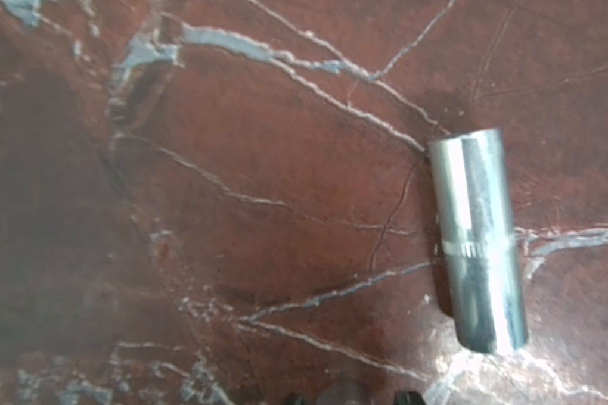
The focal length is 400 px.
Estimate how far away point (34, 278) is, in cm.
10.1
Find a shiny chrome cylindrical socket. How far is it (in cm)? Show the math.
Position in the image: (468, 167)
Edges: (464, 134), (493, 353)
Apparent size = √((493 - 464)² + (353 - 134)²) = 221 px
Physical size ≈ 4.7 cm
Depth = focal length · physical size / apparent size = 400 · 4.7 / 221 = 8.5 cm
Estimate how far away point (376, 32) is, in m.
0.099
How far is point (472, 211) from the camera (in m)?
0.089
